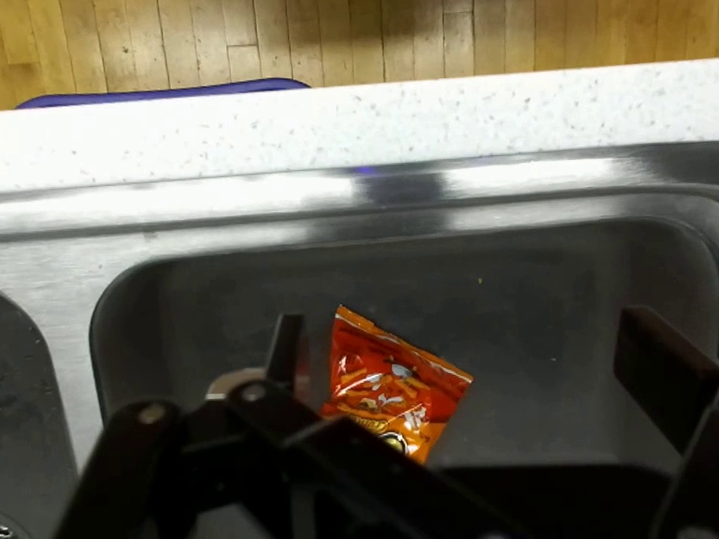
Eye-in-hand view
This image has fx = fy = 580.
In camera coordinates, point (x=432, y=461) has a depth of 0.49 metres.
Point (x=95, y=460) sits 0.10 metres from the camera.
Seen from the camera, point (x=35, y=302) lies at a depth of 0.31 metres.
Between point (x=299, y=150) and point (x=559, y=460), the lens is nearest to point (x=299, y=150).
